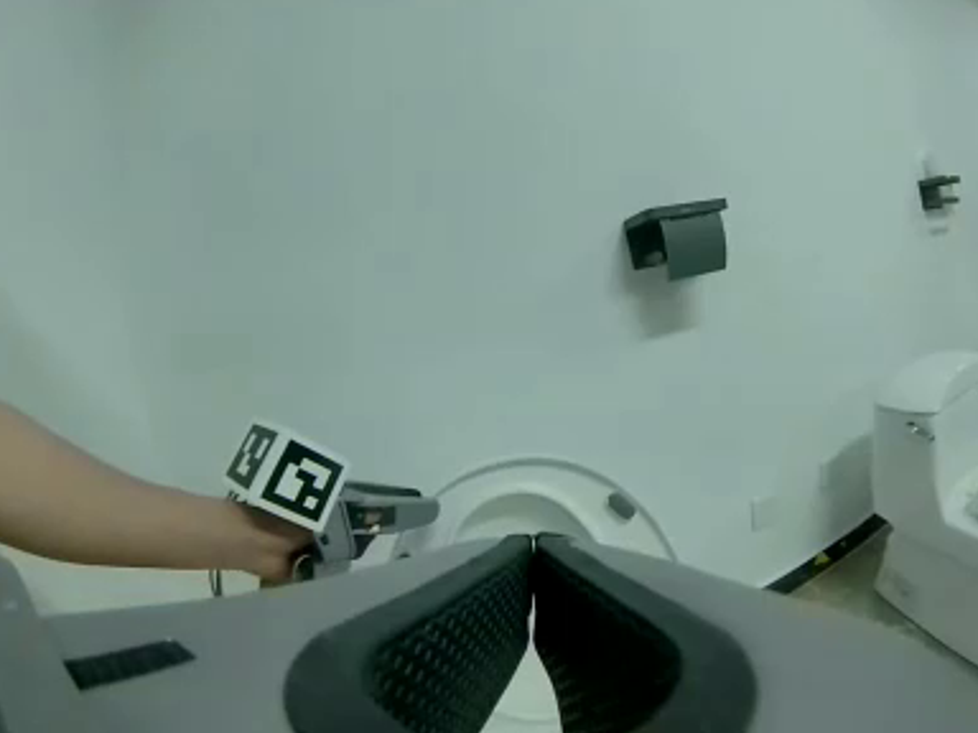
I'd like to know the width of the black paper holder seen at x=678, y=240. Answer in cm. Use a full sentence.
Edge to edge, the black paper holder seen at x=678, y=240 spans 12.9 cm.
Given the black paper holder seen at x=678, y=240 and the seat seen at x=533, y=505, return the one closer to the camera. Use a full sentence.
In the depth comparison of the black paper holder seen at x=678, y=240 and the seat seen at x=533, y=505, the closer one is the seat.
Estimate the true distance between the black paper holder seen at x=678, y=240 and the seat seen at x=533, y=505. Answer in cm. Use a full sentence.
The 3D distance between the black paper holder seen at x=678, y=240 and the seat seen at x=533, y=505 comes to 48.6 cm.
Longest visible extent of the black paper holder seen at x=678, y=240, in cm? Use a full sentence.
The longest visible dimension of the black paper holder seen at x=678, y=240 is 18.3 cm.
